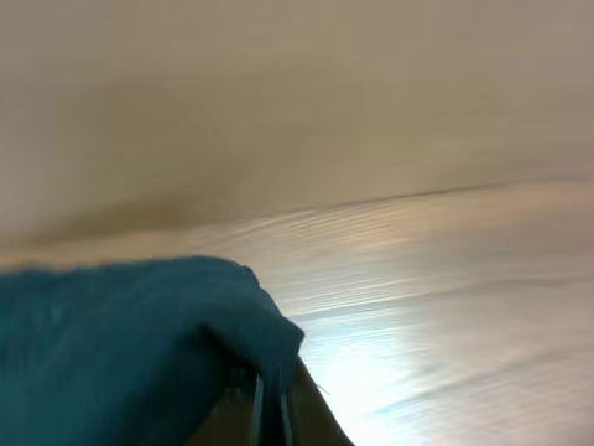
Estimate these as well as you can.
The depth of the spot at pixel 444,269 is 591 millimetres.
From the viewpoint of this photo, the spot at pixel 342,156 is 526 millimetres away.
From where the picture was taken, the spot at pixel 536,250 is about 612 millimetres away.
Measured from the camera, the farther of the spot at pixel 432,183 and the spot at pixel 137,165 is the spot at pixel 432,183.
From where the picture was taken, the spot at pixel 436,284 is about 579 millimetres away.
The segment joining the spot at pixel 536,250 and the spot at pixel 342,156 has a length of 333 millimetres.
